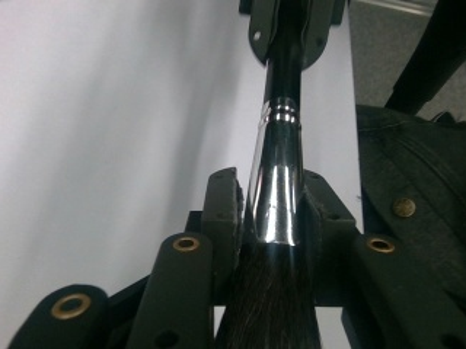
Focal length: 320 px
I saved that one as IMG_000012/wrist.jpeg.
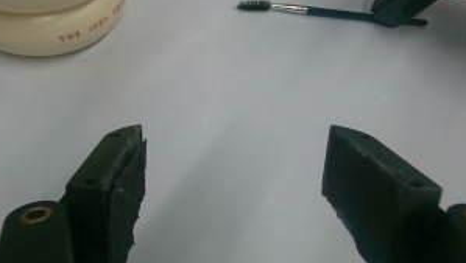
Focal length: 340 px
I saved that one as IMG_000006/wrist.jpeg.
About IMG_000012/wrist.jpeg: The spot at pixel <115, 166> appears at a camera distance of 0.18 m.
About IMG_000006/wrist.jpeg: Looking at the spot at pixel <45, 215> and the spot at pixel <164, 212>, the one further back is the spot at pixel <164, 212>.
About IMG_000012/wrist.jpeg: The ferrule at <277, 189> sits 0.09 m from the camera.
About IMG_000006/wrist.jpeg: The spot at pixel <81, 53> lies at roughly 0.20 m from the camera.
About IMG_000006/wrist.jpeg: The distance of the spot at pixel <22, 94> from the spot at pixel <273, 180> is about 0.15 m.
